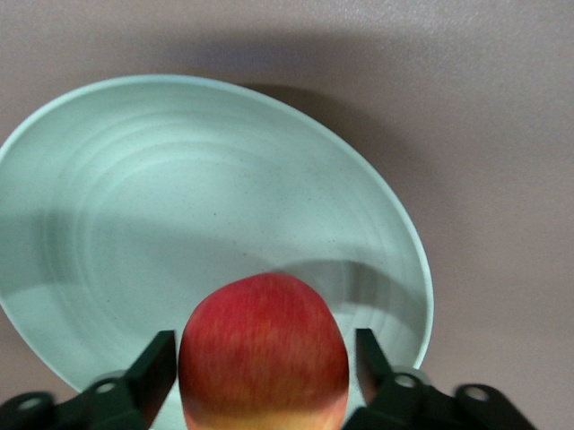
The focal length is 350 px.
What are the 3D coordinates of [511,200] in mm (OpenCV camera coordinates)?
(99, -7, 153)

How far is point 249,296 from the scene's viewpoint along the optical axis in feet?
0.471

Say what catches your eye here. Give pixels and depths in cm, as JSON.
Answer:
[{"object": "green plate", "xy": [134, 215], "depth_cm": 17.6}]

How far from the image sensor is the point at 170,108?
0.144m

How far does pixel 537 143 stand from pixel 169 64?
15.8cm

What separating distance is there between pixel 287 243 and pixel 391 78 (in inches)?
3.43

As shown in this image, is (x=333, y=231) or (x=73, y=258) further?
(x=73, y=258)

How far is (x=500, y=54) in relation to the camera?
0.130 m

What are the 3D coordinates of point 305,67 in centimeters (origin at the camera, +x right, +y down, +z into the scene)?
(0.7, -6.1, 14.2)

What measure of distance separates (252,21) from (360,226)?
0.317 feet

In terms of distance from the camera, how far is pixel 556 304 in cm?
17.3

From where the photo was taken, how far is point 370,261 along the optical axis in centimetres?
16.4

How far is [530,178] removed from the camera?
0.148m

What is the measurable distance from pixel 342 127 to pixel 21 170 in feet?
0.484

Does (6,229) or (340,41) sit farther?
(6,229)

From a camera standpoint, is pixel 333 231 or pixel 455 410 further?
pixel 333 231

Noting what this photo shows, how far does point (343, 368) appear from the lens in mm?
136

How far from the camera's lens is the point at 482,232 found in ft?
0.531
